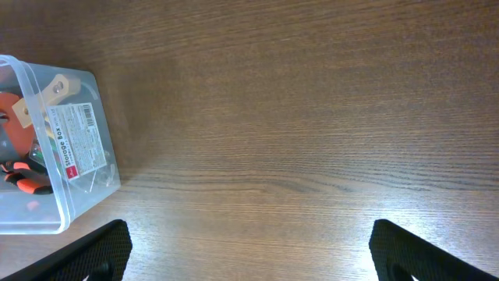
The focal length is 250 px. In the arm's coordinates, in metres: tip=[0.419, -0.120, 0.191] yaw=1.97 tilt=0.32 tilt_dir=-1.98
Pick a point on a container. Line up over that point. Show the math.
Container: at (70, 144)
Spot straight below the gripper: (287, 136)
Error right in the picture ~ -0.227 m
Error up in the picture ~ -0.008 m
Picture right, in the arm's axes = (cos(yaw), sin(yaw)) = (cos(1.97), sin(1.97)) = (-0.389, 0.921)
Picture up, in the arm's axes = (-sin(yaw), cos(yaw)) = (-0.921, -0.389)
Move = error right * picture right + error up * picture up = -0.227 * (-0.389, 0.921) + (-0.008) * (-0.921, -0.389) = (0.096, -0.206) m
Goal = tip + move = (0.419, -0.120) + (0.096, -0.206) = (0.515, -0.326) m
Length of the move = sqrt(0.096**2 + (-0.206)**2) = 0.227 m
Lined up to begin with (within 0.02 m)? 0.227 >= 0.02, so no
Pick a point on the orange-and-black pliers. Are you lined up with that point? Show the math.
Orange-and-black pliers: at (12, 167)
Spot straight below the gripper: (287, 136)
Error right in the picture ~ -0.403 m
Error up in the picture ~ -0.065 m
Picture right, in the arm's axes = (cos(yaw), sin(yaw)) = (cos(1.97), sin(1.97)) = (-0.389, 0.921)
Picture up, in the arm's axes = (-sin(yaw), cos(yaw)) = (-0.921, -0.389)
Move = error right * picture right + error up * picture up = -0.403 * (-0.389, 0.921) + (-0.065) * (-0.921, -0.389) = (0.217, -0.346) m
Goal = tip + move = (0.419, -0.120) + (0.217, -0.346) = (0.636, -0.466) m
Length of the move = sqrt(0.217**2 + (-0.346)**2) = 0.408 m
Lined up (within 0.02 m)? 0.408 >= 0.02, so no
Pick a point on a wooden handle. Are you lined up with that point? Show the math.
Wooden handle: at (65, 86)
Spot straight below the gripper: (287, 136)
Error right in the picture ~ -0.240 m
Error up in the picture ~ 0.054 m
Picture right, in the arm's axes = (cos(yaw), sin(yaw)) = (cos(1.97), sin(1.97)) = (-0.389, 0.921)
Picture up, in the arm's axes = (-sin(yaw), cos(yaw)) = (-0.921, -0.389)
Move = error right * picture right + error up * picture up = -0.240 * (-0.389, 0.921) + 0.054 * (-0.921, -0.389) = (0.044, -0.242) m
Goal = tip + move = (0.419, -0.120) + (0.044, -0.242) = (0.463, -0.362) m
Length of the move = sqrt(0.044**2 + (-0.242)**2) = 0.246 m
Lined up (within 0.02 m)? 0.246 >= 0.02, so no
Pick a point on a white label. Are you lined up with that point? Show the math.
White label: at (73, 123)
Spot straight below the gripper: (287, 136)
Error right in the picture ~ -0.231 m
Error up in the picture ~ 0.013 m
Picture right, in the arm's axes = (cos(yaw), sin(yaw)) = (cos(1.97), sin(1.97)) = (-0.389, 0.921)
Picture up, in the arm's axes = (-sin(yaw), cos(yaw)) = (-0.921, -0.389)
Move = error right * picture right + error up * picture up = -0.231 * (-0.389, 0.921) + 0.013 * (-0.921, -0.389) = (0.078, -0.218) m
Goal = tip + move = (0.419, -0.120) + (0.078, -0.218) = (0.497, -0.338) m
Length of the move = sqrt(0.078**2 + (-0.218)**2) = 0.232 m
Lined up (within 0.02 m)? 0.232 >= 0.02, so no
